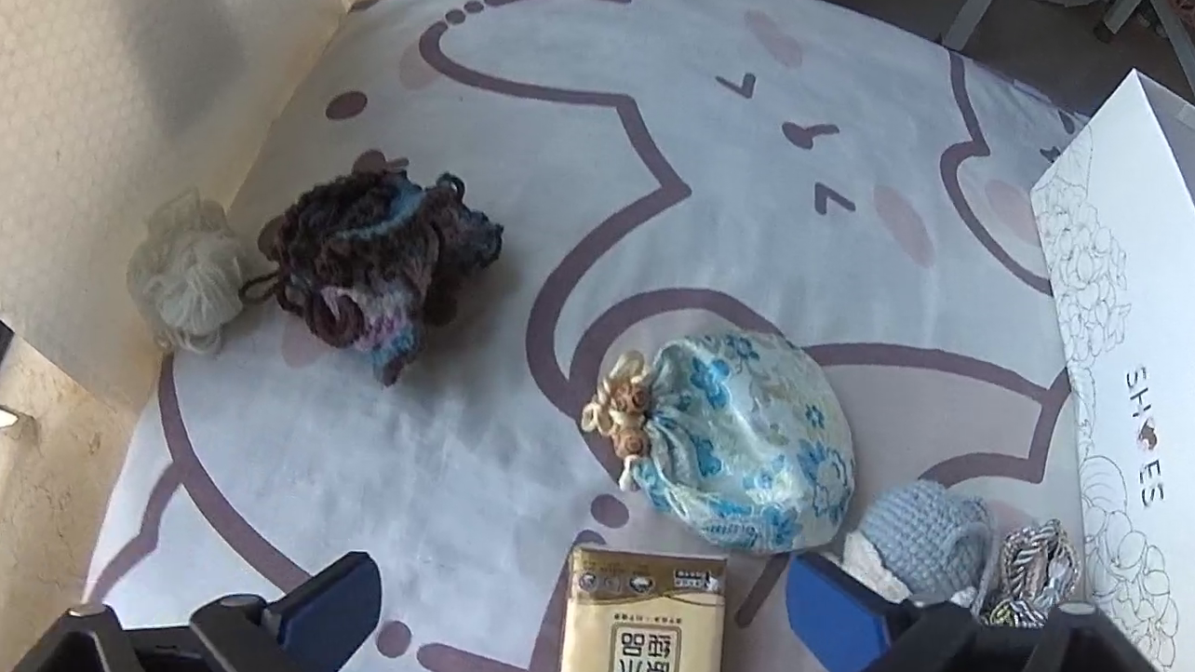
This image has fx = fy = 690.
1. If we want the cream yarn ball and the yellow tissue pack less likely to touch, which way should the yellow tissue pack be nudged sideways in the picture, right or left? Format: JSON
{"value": "right"}
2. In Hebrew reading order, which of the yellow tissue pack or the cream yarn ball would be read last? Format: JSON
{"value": "the cream yarn ball"}
